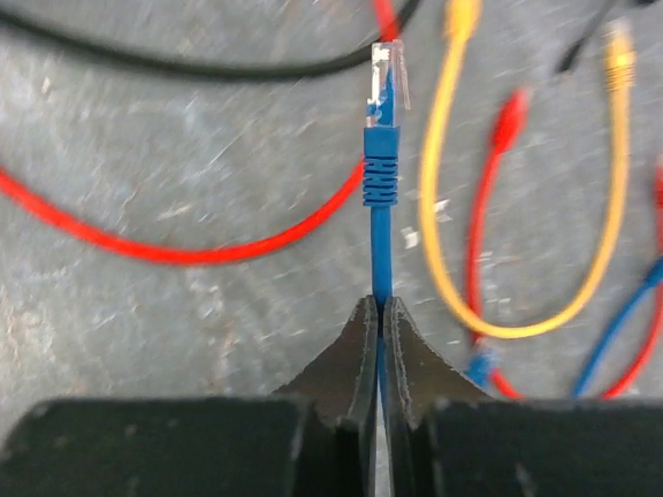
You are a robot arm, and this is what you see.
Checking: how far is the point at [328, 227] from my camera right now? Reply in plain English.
The point at [328, 227] appears at a camera distance of 235 millimeters.
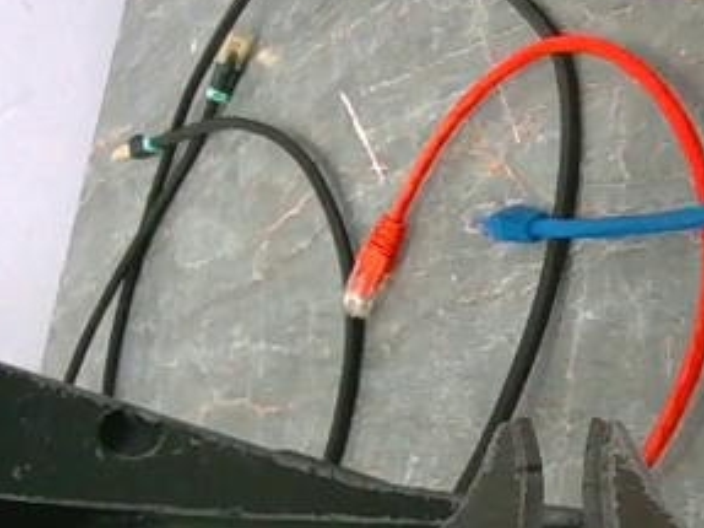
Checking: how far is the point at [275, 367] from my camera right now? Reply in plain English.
The point at [275, 367] appears at a camera distance of 513 millimeters.
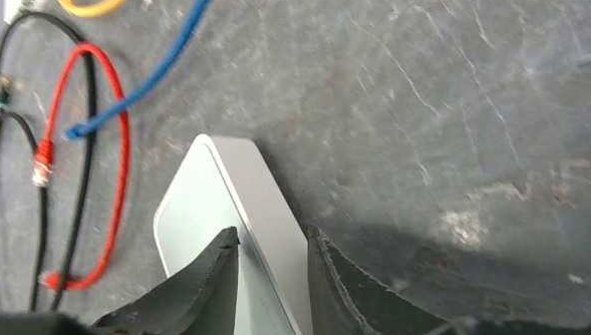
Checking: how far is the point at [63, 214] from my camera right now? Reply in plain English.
The point at [63, 214] appears at a camera distance of 366 millimeters.
